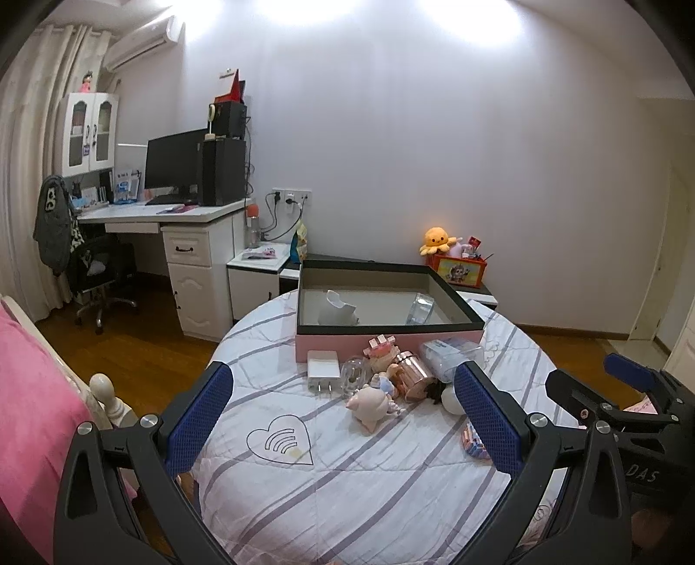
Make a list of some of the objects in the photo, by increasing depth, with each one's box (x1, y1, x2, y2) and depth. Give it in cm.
1. pink plush toy: [346, 384, 399, 433]; 25.7 cm
2. white ball: [441, 384, 465, 415]; 26.8 cm
3. clear plastic package: [420, 336, 484, 383]; 28.1 cm
4. rose gold cup: [394, 351, 436, 402]; 29.3 cm
5. white power adapter: [307, 350, 341, 394]; 30.8 cm
6. clear plastic package: [406, 292, 434, 325]; 40.5 cm
7. pink open box: [295, 259, 484, 362]; 54.0 cm
8. black speaker: [212, 101, 247, 140]; 112.3 cm
9. black speaker: [198, 137, 246, 206]; 119.6 cm
10. black computer monitor: [145, 129, 207, 203]; 133.4 cm
11. pink plush toy: [446, 237, 463, 258]; 138.0 cm
12. orange octopus plush: [420, 227, 457, 256]; 138.7 cm

